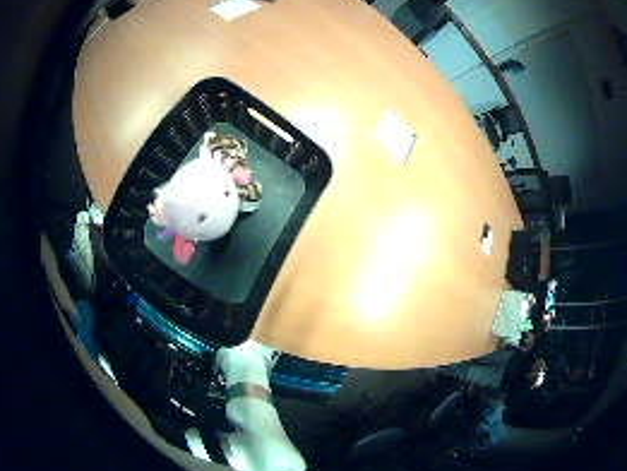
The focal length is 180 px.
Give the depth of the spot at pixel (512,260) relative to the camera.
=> 78.4 cm
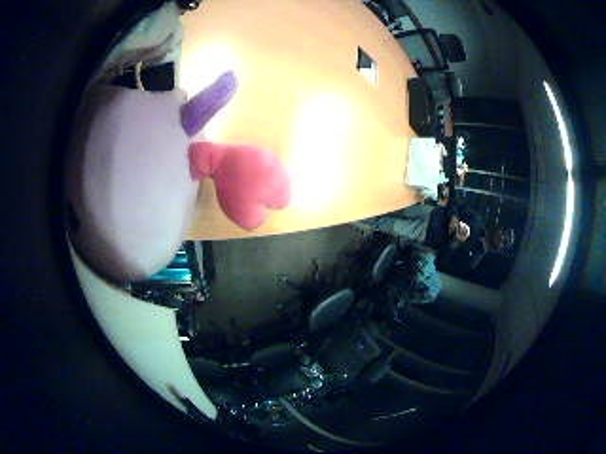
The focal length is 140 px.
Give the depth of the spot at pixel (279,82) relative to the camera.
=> 28.8 cm
